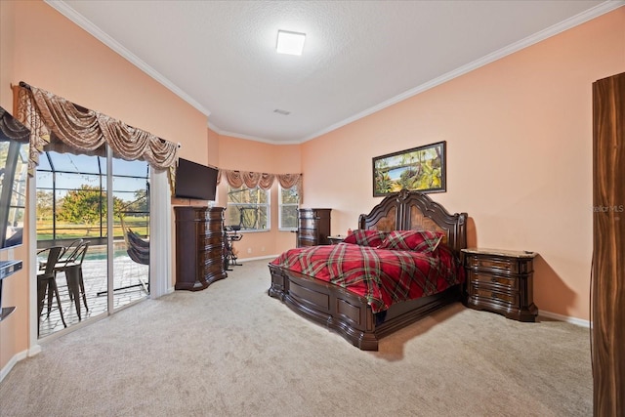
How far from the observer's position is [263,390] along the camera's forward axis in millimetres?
1733

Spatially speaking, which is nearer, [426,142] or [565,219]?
[565,219]

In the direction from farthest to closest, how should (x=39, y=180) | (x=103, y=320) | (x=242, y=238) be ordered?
(x=242, y=238)
(x=103, y=320)
(x=39, y=180)

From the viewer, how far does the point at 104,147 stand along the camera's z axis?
3016mm

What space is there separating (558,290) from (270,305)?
323 centimetres

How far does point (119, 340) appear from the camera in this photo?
2416 mm

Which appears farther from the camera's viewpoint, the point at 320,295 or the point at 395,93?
the point at 395,93

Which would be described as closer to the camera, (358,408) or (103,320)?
(358,408)

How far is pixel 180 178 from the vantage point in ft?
13.2

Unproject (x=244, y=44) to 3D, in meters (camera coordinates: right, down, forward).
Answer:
(-0.78, -1.87, 2.95)

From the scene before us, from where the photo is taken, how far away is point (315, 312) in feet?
9.25

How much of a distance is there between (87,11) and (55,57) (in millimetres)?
550

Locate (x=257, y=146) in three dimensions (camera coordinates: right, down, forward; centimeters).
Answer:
(-139, -155, 652)

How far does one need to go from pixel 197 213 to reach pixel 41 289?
6.19ft

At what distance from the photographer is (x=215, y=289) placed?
398cm

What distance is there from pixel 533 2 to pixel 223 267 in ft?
17.8

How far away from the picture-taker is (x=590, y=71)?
102 inches

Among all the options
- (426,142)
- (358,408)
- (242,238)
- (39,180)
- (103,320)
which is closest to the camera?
(358,408)

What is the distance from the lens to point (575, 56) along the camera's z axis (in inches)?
105

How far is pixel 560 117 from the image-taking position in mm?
2768

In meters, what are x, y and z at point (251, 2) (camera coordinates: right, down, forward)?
(-0.56, -1.89, 2.37)

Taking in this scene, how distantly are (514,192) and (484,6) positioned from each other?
6.57ft

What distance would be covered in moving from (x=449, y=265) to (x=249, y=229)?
181 inches
